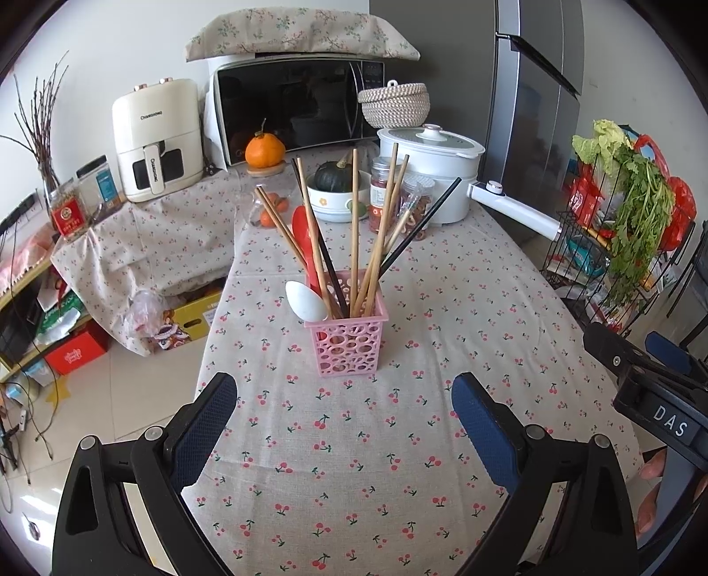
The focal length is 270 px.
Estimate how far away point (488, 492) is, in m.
0.198
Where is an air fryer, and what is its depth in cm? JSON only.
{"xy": [155, 138], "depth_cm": 42.7}
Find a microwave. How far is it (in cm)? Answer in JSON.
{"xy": [292, 107], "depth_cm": 53.3}
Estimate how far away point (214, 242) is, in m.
0.660
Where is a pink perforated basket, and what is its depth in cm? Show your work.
Location: (350, 339)
Edges: (314, 349), (382, 329)
Apparent size = sqrt((382 - 314)^2 + (349 - 329)^2) = 71 px
Real size: about 7.4 cm
Distance from the camera = focal length * real size / apparent size = 270 * 7.4 / 71 = 28.1 cm
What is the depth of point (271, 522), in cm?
18.9
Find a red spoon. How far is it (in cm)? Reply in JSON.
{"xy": [303, 239], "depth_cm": 27.8}
